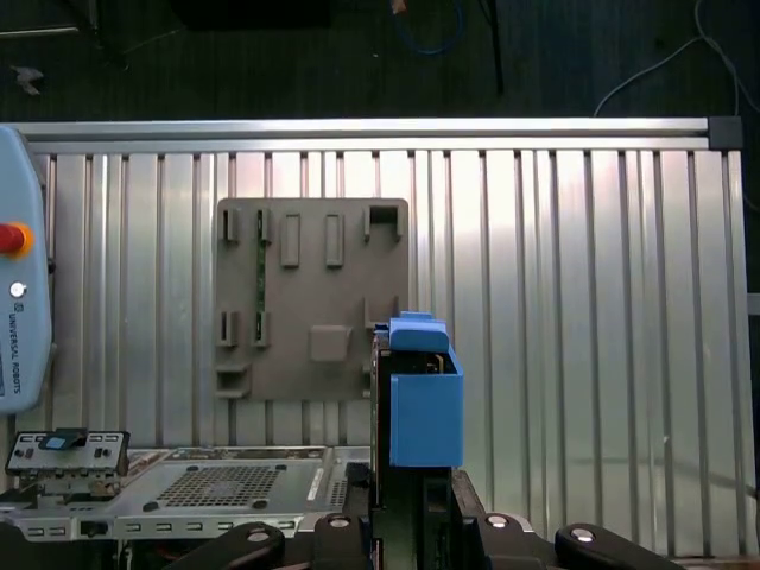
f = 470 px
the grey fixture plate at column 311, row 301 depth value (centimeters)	50.4
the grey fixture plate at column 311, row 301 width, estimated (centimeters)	20.8
